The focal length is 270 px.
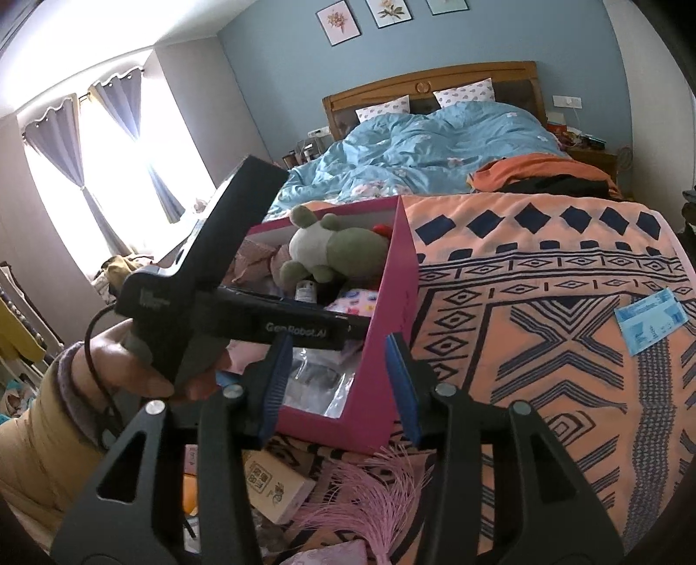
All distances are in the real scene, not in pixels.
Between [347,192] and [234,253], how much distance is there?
2.729 ft

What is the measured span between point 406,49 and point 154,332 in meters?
2.258

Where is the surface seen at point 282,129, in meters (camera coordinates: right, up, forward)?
(-0.564, 1.492, 2.463)

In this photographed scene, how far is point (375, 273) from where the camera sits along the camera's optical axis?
0.892ft

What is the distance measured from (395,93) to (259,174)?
2.077m

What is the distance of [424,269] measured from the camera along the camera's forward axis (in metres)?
0.335

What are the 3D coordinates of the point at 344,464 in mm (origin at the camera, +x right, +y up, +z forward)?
(6, -161, 182)

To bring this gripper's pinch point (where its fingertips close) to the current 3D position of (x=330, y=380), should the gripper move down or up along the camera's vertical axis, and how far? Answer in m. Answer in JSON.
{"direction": "down", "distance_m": 0.051}

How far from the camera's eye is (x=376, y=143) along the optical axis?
1512 millimetres

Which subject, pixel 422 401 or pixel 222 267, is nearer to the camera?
pixel 422 401

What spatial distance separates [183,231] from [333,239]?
97.67 inches

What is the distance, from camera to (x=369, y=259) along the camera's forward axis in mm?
263

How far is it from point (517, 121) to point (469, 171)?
0.653 metres

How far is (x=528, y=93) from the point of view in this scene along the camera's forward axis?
44.86 inches

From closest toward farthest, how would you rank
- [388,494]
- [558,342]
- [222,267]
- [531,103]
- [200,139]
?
[222,267] < [388,494] < [558,342] < [531,103] < [200,139]

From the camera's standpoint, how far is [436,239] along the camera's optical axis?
0.369m

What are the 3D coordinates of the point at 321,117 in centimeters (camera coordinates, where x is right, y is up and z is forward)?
(-14.9, 144.5, 220.2)

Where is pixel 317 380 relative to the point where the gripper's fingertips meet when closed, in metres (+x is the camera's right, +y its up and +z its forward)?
(-0.018, -0.055, 0.085)

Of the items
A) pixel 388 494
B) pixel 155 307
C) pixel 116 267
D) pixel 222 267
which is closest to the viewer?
pixel 155 307

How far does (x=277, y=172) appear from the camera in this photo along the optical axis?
0.143m

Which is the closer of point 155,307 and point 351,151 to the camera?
point 155,307

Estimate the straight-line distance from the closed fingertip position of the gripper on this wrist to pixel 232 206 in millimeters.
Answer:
91

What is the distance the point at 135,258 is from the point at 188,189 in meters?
0.873

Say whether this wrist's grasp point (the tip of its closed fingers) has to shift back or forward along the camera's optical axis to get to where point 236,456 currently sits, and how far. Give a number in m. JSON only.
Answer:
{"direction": "back", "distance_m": 0.079}

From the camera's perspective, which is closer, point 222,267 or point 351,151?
point 222,267

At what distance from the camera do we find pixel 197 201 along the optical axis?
2.353 m

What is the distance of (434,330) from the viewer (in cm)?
26.0
